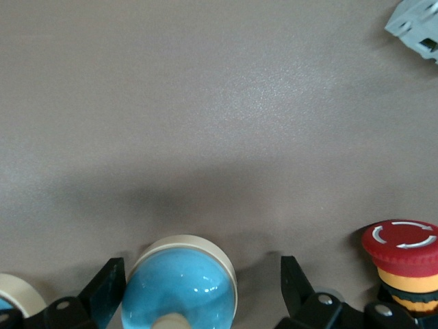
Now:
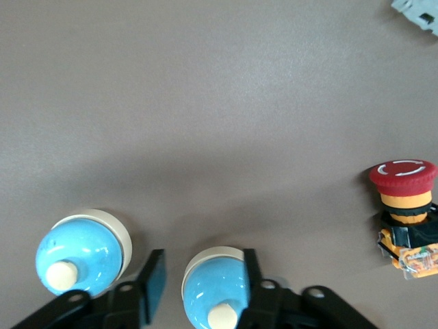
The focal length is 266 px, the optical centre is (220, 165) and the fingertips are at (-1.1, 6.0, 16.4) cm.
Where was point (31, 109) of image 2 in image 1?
out of view
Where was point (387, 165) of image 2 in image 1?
[385, 227]
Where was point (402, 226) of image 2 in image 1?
[409, 314]
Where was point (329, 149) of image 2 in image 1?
[310, 202]
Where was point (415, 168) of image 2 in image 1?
[422, 238]
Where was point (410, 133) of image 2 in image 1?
[413, 186]
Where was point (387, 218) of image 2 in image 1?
[386, 298]
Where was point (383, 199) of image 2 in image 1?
[381, 275]
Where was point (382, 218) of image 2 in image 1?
[380, 296]
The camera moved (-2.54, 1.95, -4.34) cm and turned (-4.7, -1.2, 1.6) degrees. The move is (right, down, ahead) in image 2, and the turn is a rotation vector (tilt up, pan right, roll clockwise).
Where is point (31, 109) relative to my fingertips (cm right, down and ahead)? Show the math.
Match in image 1: out of view, so can't triangulate
Depth ≈ 19.7 cm
Right of the camera ≈ -14.2 cm
Down from the camera ≈ -4.2 cm
From the fingertips = (right, down, depth) − fingertips = (-14.2, -4.2, 19.7) − (-1.1, 6.0, 16.4) = (-13.1, -10.2, 3.3) cm
Would closing now pinch that exact spot? no
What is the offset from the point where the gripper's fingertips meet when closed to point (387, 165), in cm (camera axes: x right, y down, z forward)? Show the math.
Match in image 1: (385, 227)
Lens distortion: small
With the camera's turn undone = (385, 227) rotated by (4.7, 1.2, -1.6) degrees = (392, 200)
Shift in y = 200 − 165 = 35 px
Pixels from centre = 200 − 165 = 35 px
Depth = (focal length × move down − pixels from centre × move ahead) ÷ shift = (266 × 1.95 − 35 × (-4.34)) ÷ 35 = (518.7 − (-151.9)) ÷ 35 = 670.6 ÷ 35 = 19.2 cm
Right of the camera = (x − centre x) × depth ÷ focal length = (387 − 220) × 19.2 ÷ 266 = 12.1 cm
Down from the camera = (y − centre y) × depth ÷ focal length = (165 − 165) × 19.2 ÷ 266 = 0.0 cm
From the fingertips = (right, down, depth) − fingertips = (12.1, 0.0, 19.2) − (-1.1, 6.0, 16.4) = (13.2, -6.0, 2.8) cm
Would closing now pinch that exact spot? no
